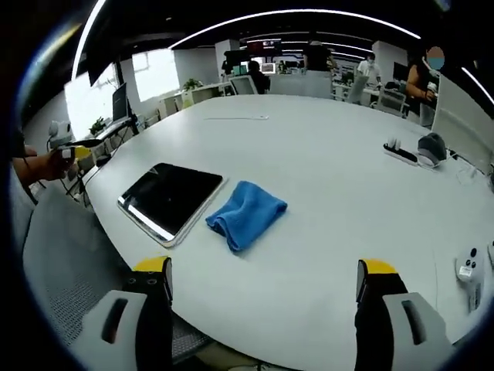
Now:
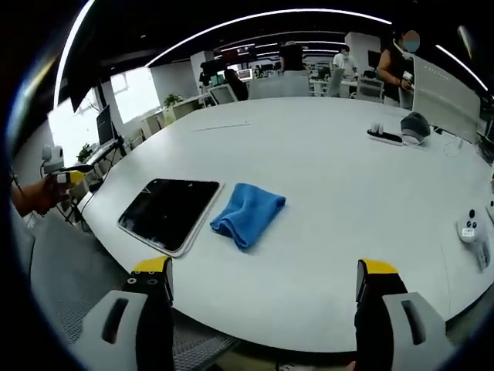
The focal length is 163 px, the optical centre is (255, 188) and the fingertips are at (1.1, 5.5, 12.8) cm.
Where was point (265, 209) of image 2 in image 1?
[263, 213]
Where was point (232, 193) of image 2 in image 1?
[234, 190]
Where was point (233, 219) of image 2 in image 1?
[229, 219]
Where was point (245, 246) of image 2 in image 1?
[237, 250]
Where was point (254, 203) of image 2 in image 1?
[255, 204]
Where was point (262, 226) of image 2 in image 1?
[258, 231]
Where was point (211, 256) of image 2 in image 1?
[202, 254]
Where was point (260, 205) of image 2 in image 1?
[260, 208]
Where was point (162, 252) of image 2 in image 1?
[156, 239]
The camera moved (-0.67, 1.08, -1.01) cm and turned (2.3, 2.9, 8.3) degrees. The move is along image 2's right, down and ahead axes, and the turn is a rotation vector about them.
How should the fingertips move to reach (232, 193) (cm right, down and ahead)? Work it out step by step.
Match in image 1: (234, 190)
Lens distortion: small
Corrected for the turn = (234, 190) rotated by (-2.3, -2.9, -8.3) degrees = (227, 200)
Disparity in y = 200 - 193 = 7 px, too small to triangulate
Depth ≈ 25.8 cm
Right of the camera = (x - centre x) · depth / focal length = (232 - 255) · 25.8 / 163 = -3.6 cm
Down from the camera = (y - centre y) · depth / focal length = (193 - 188) · 25.8 / 163 = 0.8 cm
Offset = (right, down, depth) - fingertips = (-3.6, 0.8, 25.8) - (1.1, 5.5, 12.8) = (-4.7, -4.7, 13.0) cm
Would the fingertips close on that exact spot? no
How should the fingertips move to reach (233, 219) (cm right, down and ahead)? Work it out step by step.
Match in image 1: (229, 219)
Lens distortion: too large to triangulate
Depth ≈ 19.6 cm
Right of the camera = (x - centre x) · depth / focal length = (233 - 255) · 19.6 / 163 = -2.6 cm
Down from the camera = (y - centre y) · depth / focal length = (219 - 188) · 19.6 / 163 = 3.7 cm
Offset = (right, down, depth) - fingertips = (-2.6, 3.7, 19.6) - (1.1, 5.5, 12.8) = (-3.7, -1.8, 6.8) cm
Would the fingertips close on that exact spot? no
